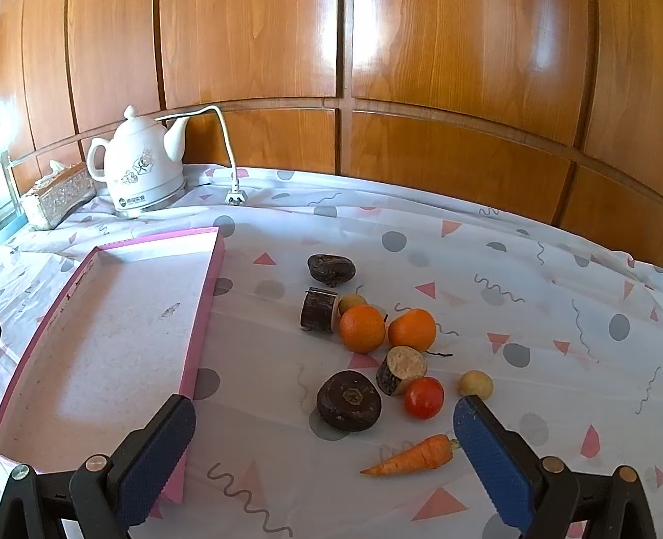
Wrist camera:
- How far is the spot at <107, 314> located from the carrot @ <407, 456>?
[A] 136 millimetres [B] 90 millimetres [C] 207 millimetres [D] 314 millimetres
- D
- Order the spot at <107, 314> and the spot at <205, 159> by distance to the camera: which is closest?
[A] the spot at <205, 159> [B] the spot at <107, 314>
- B
- Tell me: the carrot @ <407, 456> or the red tomato @ <424, 397>, which is nearer the camera?
[A] the red tomato [B] the carrot
- B
- Identify the one closer to the camera: the small yellow fruit @ <475, 384> or the spot at <550, 238>.
[A] the small yellow fruit @ <475, 384> [B] the spot at <550, 238>
- A
- How big is the depth gap between the spot at <357, 205> and the spot at <532, 325>?
[A] 113 millimetres [B] 171 millimetres
- B
- I want to know how far the small yellow fruit @ <475, 384> is from the red tomato @ <424, 397>.
[A] 29 millimetres [B] 47 millimetres [C] 18 millimetres [D] 11 millimetres
- B
